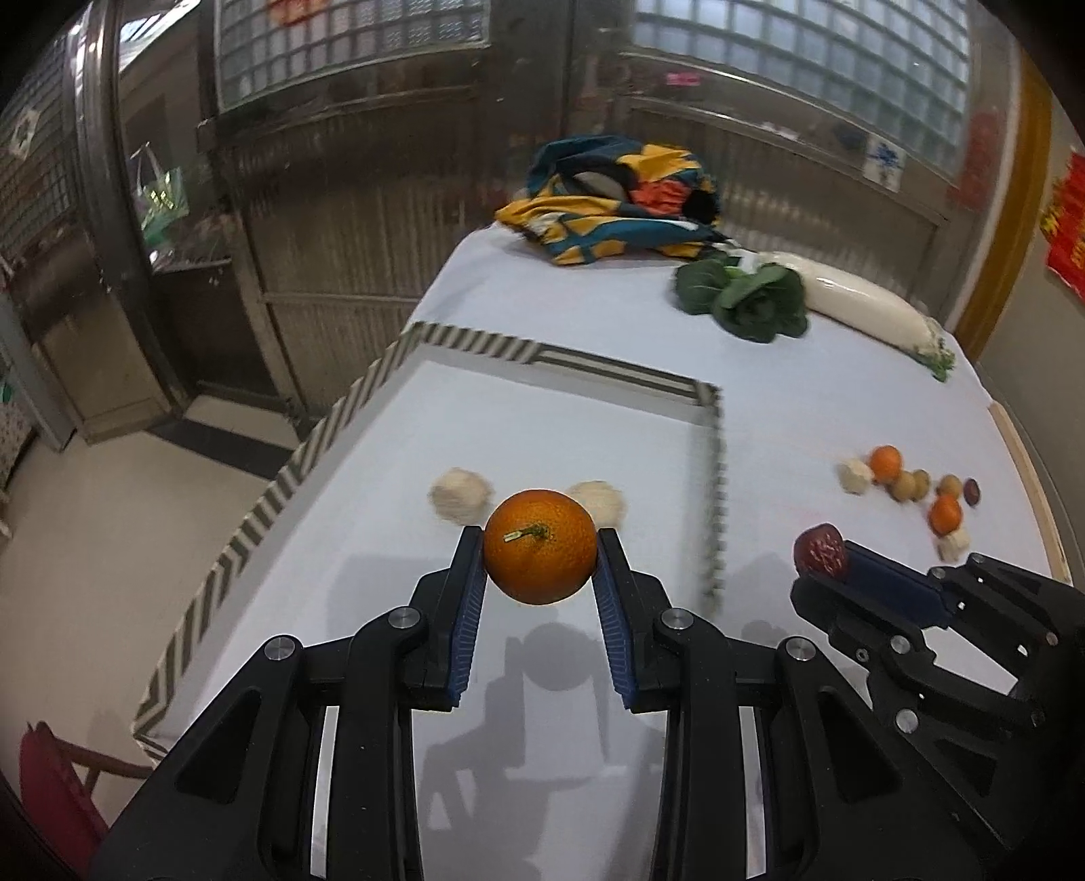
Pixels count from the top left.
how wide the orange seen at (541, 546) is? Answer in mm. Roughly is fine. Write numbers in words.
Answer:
thirty millimetres
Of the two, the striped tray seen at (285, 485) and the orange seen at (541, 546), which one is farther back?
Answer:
the striped tray
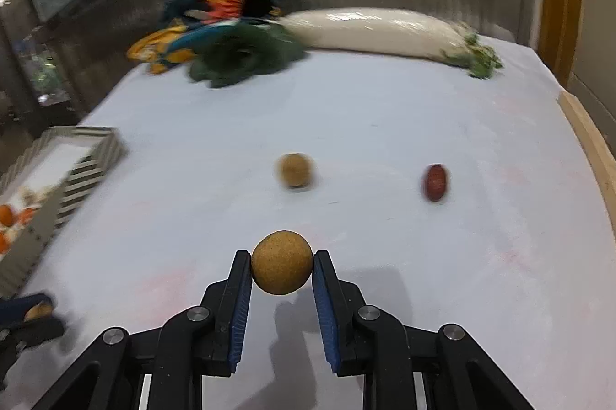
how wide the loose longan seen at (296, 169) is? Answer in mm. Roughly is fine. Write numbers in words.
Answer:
twenty-five millimetres
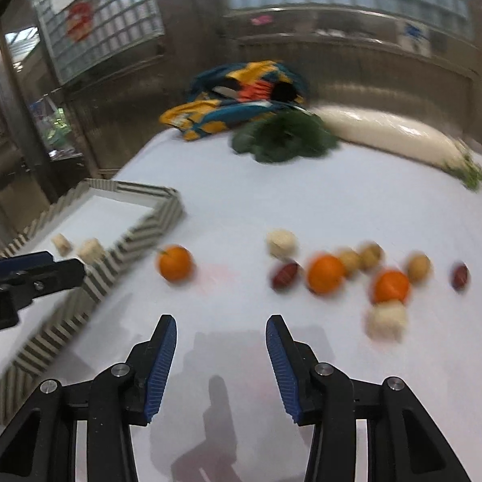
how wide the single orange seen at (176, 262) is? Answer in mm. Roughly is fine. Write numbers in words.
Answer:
thirty-two millimetres
